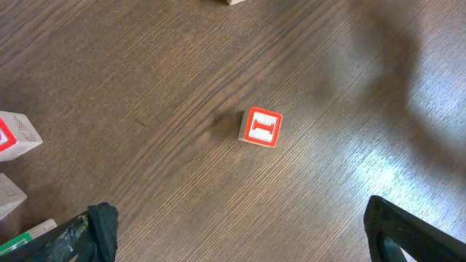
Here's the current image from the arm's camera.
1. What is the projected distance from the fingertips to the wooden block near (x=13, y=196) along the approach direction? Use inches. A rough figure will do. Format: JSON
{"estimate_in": 3}
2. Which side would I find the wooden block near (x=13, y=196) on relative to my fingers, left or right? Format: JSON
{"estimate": "left"}
